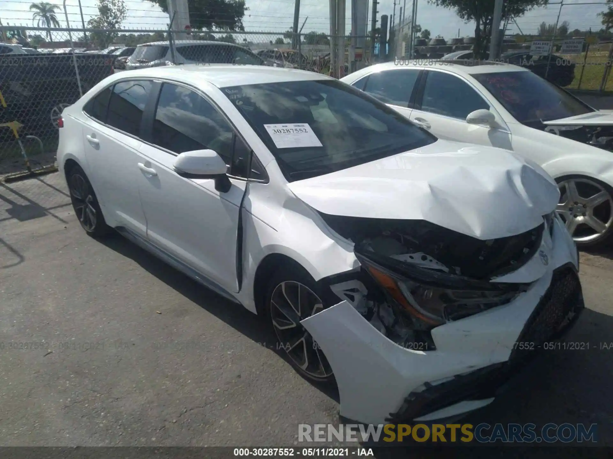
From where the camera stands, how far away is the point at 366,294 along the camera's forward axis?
2217 mm

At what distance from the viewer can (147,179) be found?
349 cm

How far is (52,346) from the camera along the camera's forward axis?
3213mm

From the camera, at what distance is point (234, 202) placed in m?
2.81

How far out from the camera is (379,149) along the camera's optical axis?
3123mm

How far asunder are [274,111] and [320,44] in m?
9.76

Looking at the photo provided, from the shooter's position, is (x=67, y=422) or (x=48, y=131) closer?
(x=67, y=422)

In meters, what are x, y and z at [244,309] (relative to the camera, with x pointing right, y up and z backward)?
(-0.46, -0.60, -3.50)

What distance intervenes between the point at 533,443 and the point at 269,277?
161 centimetres

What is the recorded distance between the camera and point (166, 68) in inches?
154

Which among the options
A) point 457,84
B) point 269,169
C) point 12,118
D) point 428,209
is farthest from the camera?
point 12,118

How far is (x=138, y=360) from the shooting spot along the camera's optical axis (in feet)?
9.94

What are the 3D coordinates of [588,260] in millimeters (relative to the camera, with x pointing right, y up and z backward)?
(2479, -271, -4121)

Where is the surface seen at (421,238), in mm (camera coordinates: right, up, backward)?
(572, -44, -2332)

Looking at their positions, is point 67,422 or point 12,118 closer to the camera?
point 67,422

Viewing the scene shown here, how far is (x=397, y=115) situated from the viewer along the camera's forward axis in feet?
12.3

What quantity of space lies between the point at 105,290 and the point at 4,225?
2411 mm

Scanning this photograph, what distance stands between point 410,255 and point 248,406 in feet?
4.07

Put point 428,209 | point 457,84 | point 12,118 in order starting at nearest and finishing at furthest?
point 428,209 → point 457,84 → point 12,118

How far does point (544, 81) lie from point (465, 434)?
4472mm

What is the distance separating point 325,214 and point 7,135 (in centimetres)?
873

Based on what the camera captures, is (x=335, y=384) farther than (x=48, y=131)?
No

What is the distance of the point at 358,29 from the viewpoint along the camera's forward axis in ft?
40.4
